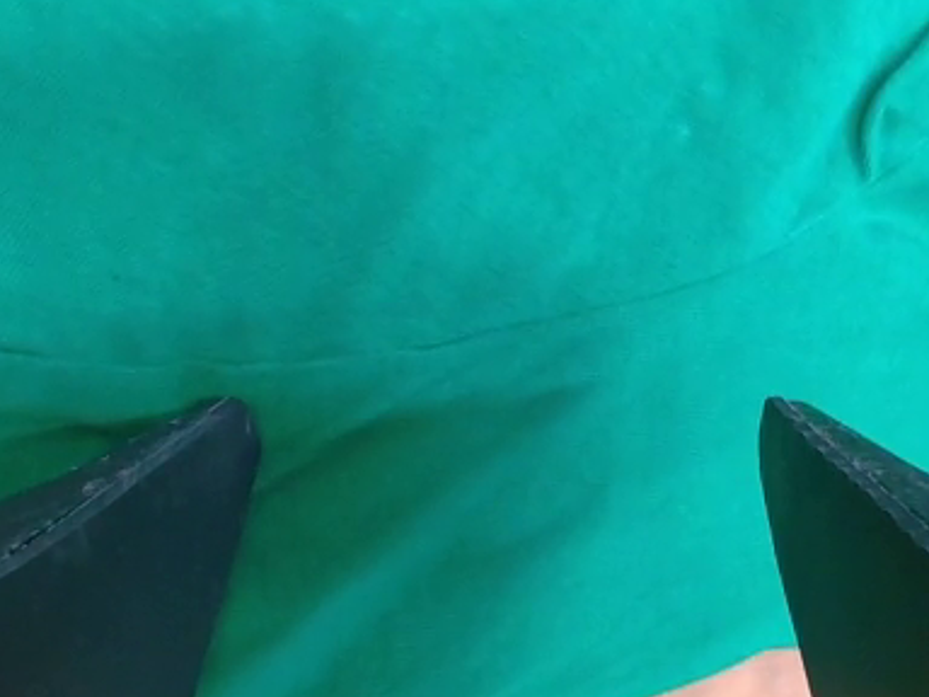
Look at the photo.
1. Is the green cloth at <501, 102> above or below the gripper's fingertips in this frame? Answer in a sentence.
The green cloth at <501, 102> appears above the gripper's fingertips in the frame.
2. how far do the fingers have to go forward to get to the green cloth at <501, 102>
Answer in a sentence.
Measured along the approach axis, the fingertips are short of the green cloth at <501, 102> by 4.9 cm.
